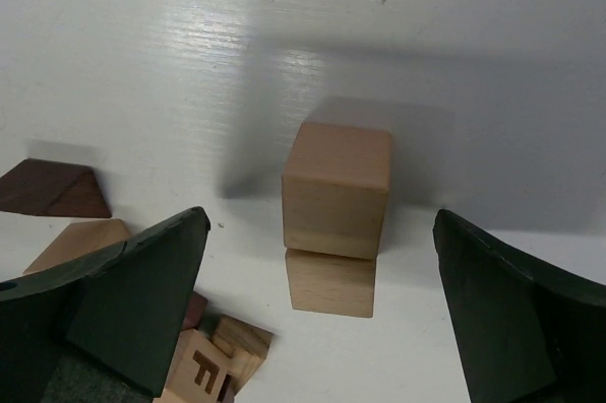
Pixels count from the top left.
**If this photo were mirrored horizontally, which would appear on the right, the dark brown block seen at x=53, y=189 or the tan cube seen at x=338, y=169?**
the dark brown block

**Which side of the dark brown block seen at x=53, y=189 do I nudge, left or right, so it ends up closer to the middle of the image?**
left

